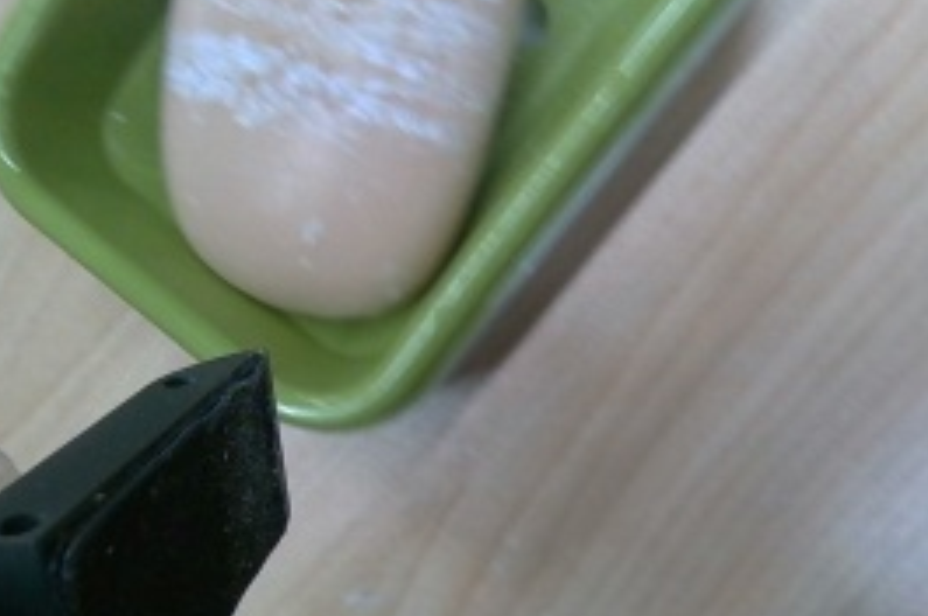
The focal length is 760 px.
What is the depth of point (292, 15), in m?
0.12
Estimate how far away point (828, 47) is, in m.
0.15
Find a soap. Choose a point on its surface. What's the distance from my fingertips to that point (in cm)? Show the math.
Where the fingertips would meet: at (646, 378), depth ≈ 11.2 cm
Soap: at (337, 40), depth ≈ 11.5 cm
Forward = object depth - fingertip depth = 11.5 - 11.2 = 0.3 cm
Right of the fingertips ≈ -4.6 cm
Down from the fingertips ≈ -5.1 cm
Total distance = √(forward² + right² + down²) = √(0.3² + (-4.6)² + (-5.1)²) = 6.9 cm
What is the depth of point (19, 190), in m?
0.12
